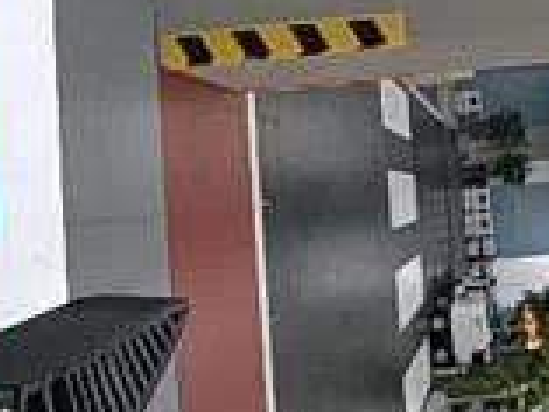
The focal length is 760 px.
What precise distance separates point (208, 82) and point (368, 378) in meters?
3.107

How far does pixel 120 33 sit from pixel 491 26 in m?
1.105

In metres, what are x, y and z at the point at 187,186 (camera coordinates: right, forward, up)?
(-0.299, 2.902, 0.075)

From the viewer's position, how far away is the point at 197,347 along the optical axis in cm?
287.6

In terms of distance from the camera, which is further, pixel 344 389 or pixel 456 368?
pixel 456 368

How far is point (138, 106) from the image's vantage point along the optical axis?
241.5 cm

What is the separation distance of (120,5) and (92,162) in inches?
20.31

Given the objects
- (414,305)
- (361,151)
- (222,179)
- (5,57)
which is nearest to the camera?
(5,57)

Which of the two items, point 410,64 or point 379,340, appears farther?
point 379,340

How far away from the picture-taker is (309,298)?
4.246 metres

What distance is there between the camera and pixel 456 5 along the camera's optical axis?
224.7 centimetres

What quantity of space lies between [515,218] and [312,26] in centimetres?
735.2

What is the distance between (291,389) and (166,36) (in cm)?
197.4

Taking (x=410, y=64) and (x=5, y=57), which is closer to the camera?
(x=5, y=57)

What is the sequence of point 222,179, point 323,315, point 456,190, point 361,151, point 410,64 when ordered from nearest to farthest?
point 410,64, point 222,179, point 323,315, point 361,151, point 456,190

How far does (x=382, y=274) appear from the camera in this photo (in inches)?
249.24

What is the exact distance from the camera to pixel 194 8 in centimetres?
251.0

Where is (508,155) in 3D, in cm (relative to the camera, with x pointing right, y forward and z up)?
(288.2, 906.1, 60.6)

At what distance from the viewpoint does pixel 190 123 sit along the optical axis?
116.21 inches

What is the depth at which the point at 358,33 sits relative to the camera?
7.708ft

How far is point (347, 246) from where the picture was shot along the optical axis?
5.197 m

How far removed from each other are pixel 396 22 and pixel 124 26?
814mm

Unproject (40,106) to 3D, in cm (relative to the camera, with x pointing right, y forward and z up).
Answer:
(-16.5, 59.5, 7.4)
